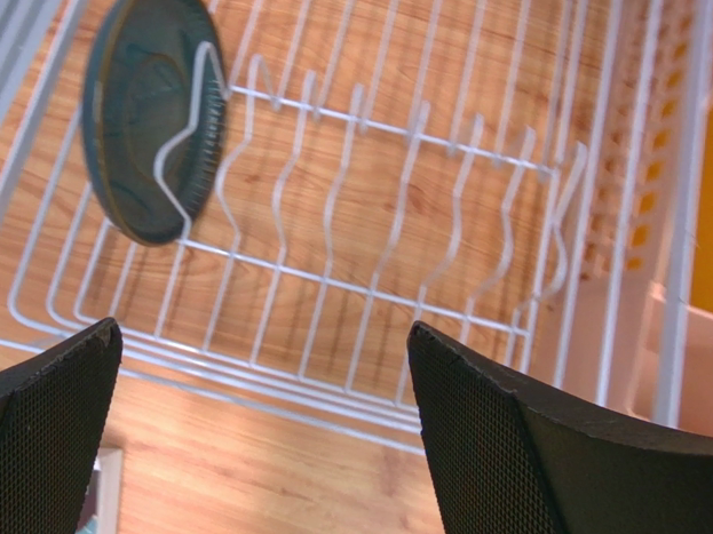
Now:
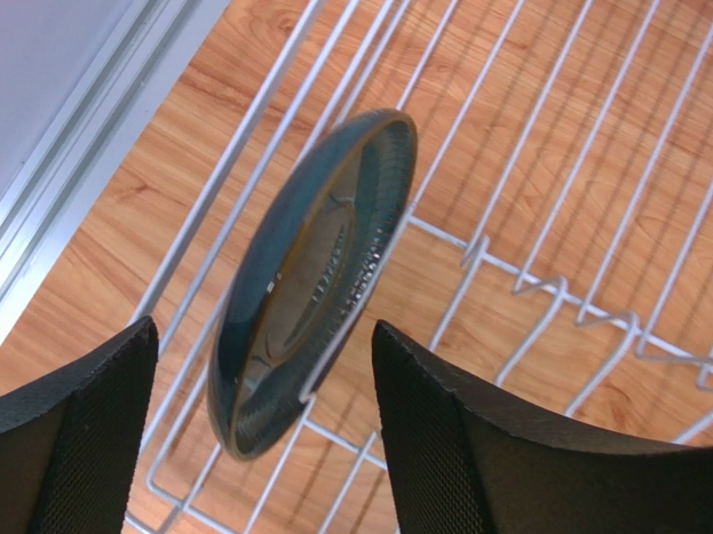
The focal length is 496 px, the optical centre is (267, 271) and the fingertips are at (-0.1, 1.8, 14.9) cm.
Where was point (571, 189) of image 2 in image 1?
[344, 55]
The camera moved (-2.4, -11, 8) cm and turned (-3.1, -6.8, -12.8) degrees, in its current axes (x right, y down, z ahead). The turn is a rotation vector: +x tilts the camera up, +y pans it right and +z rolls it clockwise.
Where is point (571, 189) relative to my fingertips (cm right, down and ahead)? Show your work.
In image 1: (344, 55)
Lens distortion: small
Corrected for the turn = (344, 55) rotated by (3.1, 6.8, 12.8) degrees = (460, 46)
Disparity in y = 46 − 189 = -143 px
Pixels from centre = 46 − 271 = -225 px
Depth = (focal length × move down − pixels from centre × move ahead) ÷ disparity = (496 × (-11) − (-225) × 8) ÷ (-143) = (-5456 − (-1800)) ÷ (-143) = -3656 ÷ (-143) = 25.6 cm
Right of the camera ≈ 15.9 cm
Down from the camera ≈ -4.3 cm
From the fingertips = (right, down, depth) − fingertips = (15.9, -4.3, 25.6) − (-0.1, 1.8, 14.9) = (16.0, -6.1, 10.7) cm
Between the fingers? no
